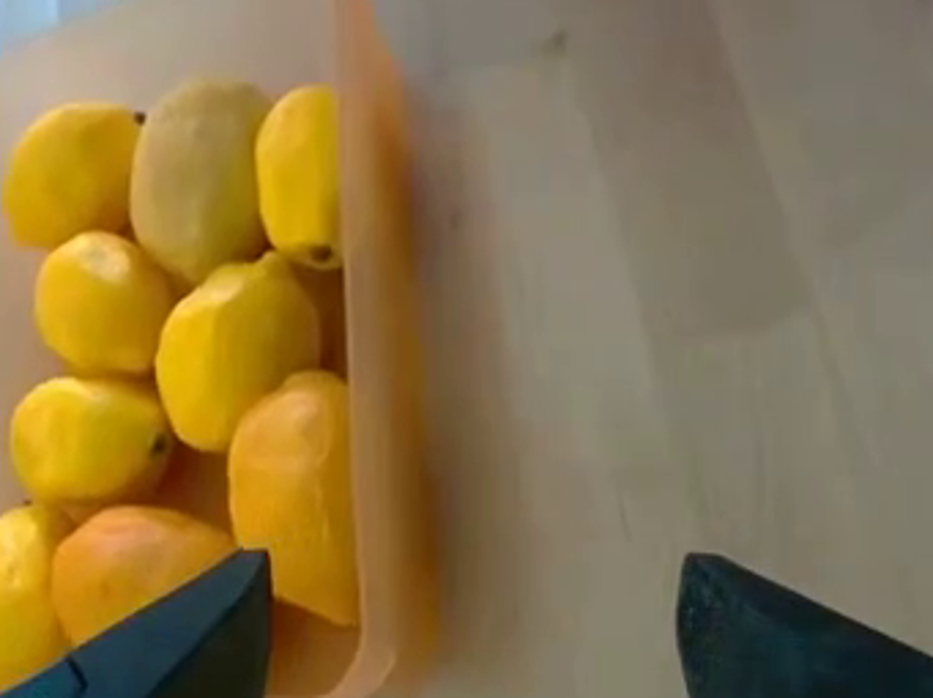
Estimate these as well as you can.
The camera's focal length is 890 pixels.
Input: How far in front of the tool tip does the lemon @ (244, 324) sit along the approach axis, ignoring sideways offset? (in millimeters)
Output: 181 mm
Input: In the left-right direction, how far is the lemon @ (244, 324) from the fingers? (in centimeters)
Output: Left: 5.4 cm
